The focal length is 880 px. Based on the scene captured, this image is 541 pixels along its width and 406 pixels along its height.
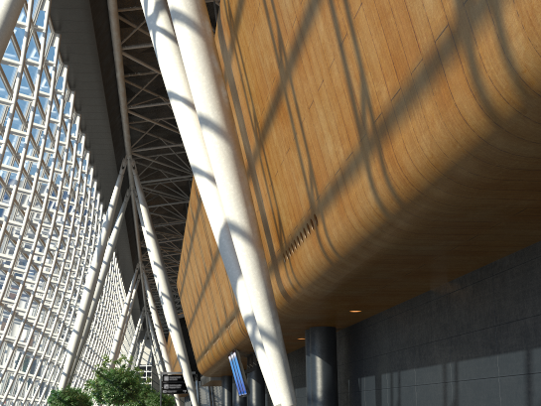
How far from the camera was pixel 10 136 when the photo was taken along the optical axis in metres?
27.5

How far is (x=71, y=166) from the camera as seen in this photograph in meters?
40.3

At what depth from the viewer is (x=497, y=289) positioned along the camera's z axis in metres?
9.89

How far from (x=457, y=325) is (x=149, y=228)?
1393 inches

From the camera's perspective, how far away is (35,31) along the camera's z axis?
88.7 ft

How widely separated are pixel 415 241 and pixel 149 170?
49084 millimetres

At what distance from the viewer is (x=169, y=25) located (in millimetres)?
17750

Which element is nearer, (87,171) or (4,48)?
(4,48)

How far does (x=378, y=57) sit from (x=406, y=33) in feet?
2.33

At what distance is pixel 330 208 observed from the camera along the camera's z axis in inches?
389

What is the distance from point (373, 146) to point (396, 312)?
21.8 feet

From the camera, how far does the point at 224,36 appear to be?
13.9 metres

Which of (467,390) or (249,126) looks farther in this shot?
(249,126)

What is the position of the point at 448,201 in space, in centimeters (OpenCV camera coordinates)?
(145, -1, 721)

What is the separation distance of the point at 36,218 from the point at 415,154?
29943 millimetres

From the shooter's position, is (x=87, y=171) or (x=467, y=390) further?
(x=87, y=171)

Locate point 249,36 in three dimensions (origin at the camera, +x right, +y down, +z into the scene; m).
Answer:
(-0.29, -2.26, 12.01)

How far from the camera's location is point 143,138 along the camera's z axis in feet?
165

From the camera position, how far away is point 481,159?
618 cm

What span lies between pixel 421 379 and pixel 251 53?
5.26 m

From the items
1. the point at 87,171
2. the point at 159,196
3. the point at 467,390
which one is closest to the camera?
the point at 467,390

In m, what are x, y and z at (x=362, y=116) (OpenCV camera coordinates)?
(0.83, -0.78, 7.97)

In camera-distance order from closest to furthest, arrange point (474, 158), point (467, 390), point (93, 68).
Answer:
point (474, 158) < point (467, 390) < point (93, 68)
